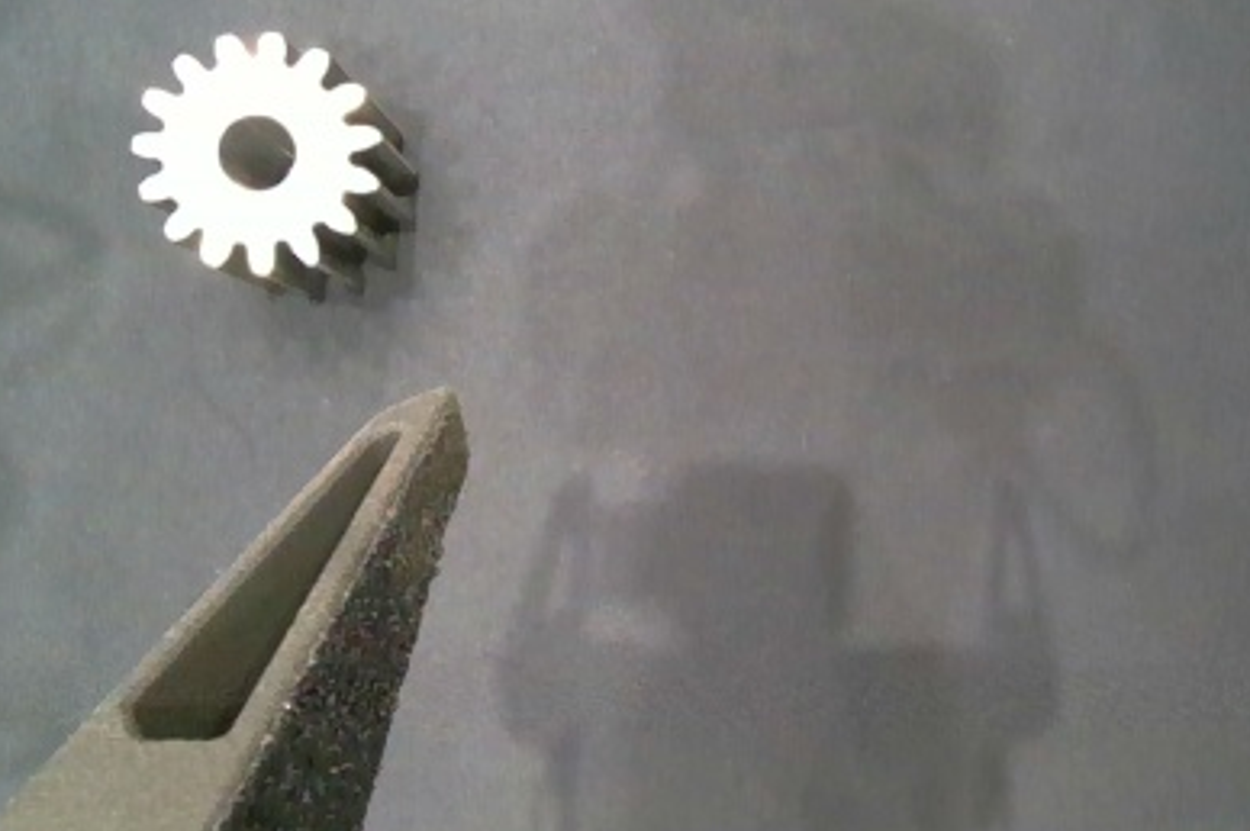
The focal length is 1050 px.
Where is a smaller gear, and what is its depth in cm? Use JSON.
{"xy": [281, 181], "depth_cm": 23.6}
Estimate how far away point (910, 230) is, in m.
0.257
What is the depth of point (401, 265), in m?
0.248
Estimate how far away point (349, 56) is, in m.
0.248
